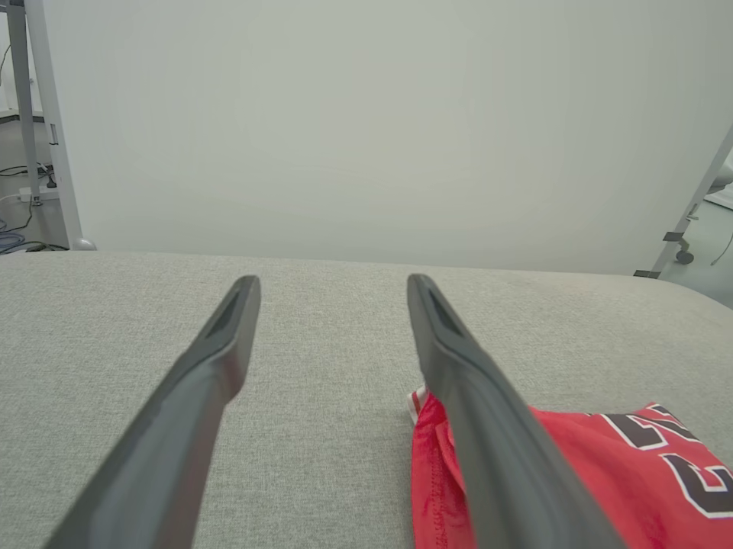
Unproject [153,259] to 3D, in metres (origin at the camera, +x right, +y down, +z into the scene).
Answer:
(-0.258, -0.018, 0.421)

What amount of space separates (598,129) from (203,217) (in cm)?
73.3

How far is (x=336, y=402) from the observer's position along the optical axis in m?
0.277

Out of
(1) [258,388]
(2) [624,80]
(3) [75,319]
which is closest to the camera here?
(1) [258,388]

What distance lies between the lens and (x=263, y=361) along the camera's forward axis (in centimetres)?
29.8

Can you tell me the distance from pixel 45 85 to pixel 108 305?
1.539 ft

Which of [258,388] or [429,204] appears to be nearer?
[258,388]

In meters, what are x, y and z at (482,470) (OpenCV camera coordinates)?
(0.019, 0.033, 0.065)

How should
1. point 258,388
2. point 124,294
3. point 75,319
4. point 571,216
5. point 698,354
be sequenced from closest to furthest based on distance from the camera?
point 258,388
point 75,319
point 124,294
point 698,354
point 571,216

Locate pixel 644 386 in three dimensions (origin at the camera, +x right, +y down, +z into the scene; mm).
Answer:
(253, 103, 367)

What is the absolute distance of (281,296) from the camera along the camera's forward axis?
38.5 centimetres

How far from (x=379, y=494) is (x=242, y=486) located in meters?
0.082

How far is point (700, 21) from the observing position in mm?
624

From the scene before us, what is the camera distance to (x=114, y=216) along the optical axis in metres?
0.641

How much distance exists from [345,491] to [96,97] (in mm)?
675

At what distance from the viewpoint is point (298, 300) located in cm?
38.3

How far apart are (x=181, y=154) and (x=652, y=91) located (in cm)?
82.1

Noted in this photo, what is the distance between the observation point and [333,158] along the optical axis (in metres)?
0.650

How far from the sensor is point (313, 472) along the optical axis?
9.07 inches

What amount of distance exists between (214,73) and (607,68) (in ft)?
2.111

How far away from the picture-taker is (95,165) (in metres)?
0.590

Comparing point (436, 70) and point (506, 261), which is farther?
point (506, 261)

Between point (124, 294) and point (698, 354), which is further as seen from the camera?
point (698, 354)
